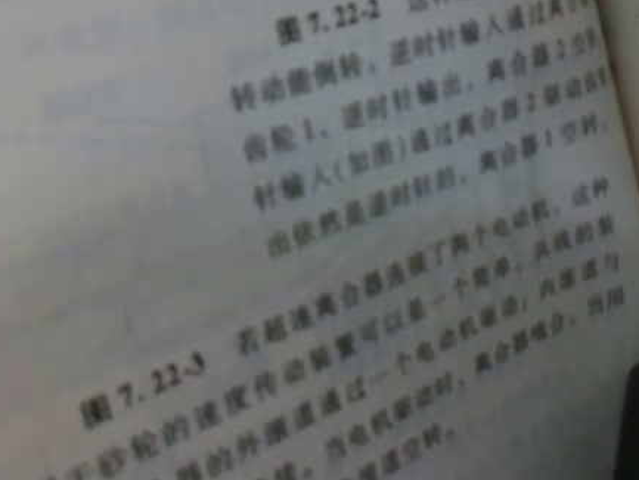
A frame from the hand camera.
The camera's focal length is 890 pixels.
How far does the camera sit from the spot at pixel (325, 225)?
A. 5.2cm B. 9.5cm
B.

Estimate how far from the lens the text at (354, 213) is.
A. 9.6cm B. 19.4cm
A.

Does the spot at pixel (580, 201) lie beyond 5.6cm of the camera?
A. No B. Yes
B.

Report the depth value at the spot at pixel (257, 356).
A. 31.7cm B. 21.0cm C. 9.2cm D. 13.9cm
C.

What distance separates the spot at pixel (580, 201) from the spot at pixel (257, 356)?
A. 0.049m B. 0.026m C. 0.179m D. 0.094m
A.

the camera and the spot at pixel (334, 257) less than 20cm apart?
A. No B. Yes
B.

